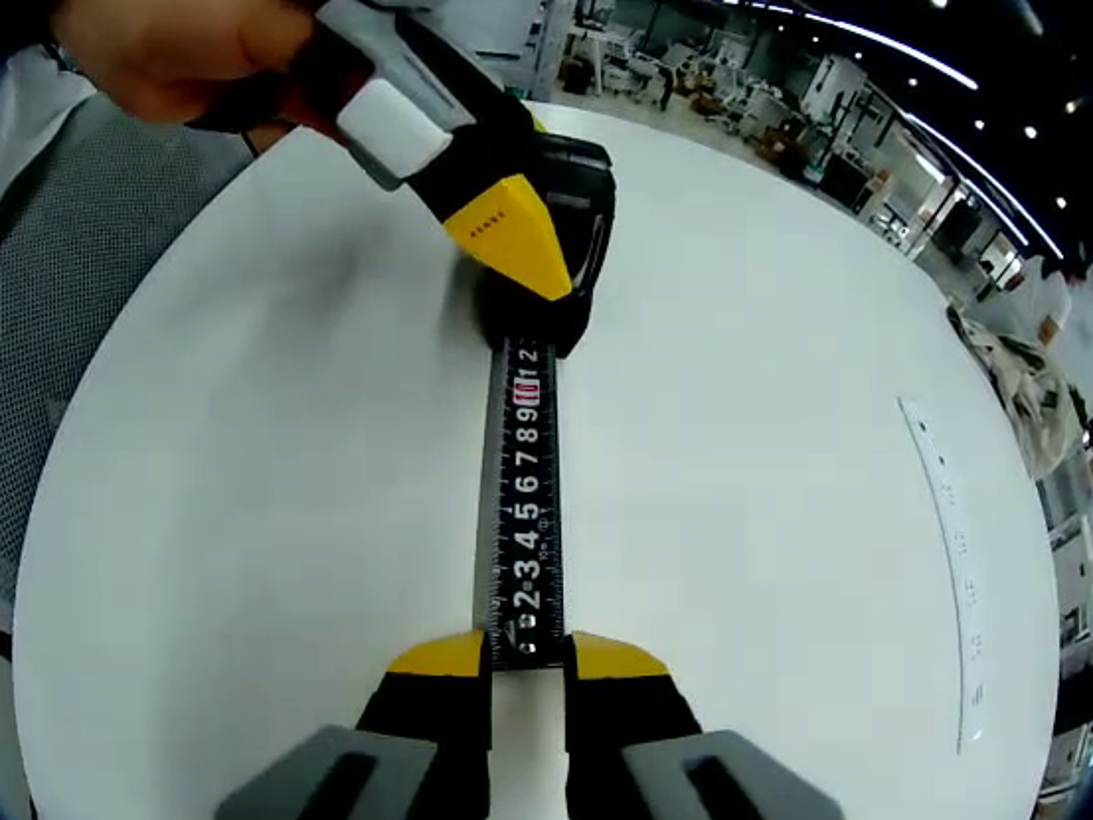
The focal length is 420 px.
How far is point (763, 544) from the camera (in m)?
0.16
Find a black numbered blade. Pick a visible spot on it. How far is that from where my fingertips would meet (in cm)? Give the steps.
Where the fingertips would meet: pixel (542, 627), depth ≈ 12.5 cm
Black numbered blade: pixel (526, 585), depth ≈ 12.3 cm
Ahead = object depth - fingertip depth = 12.3 - 12.5 = -0.2 cm
Right of the fingertips ≈ -0.5 cm
Down from the fingertips ≈ -1.6 cm
Total distance = sqrt(ahead^2 + right^2 + down^2) = sqrt((-0.2)^2 + (-0.5)^2 + (-1.6)^2) = 1.7 cm
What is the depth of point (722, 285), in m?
0.25
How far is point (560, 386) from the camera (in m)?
0.18
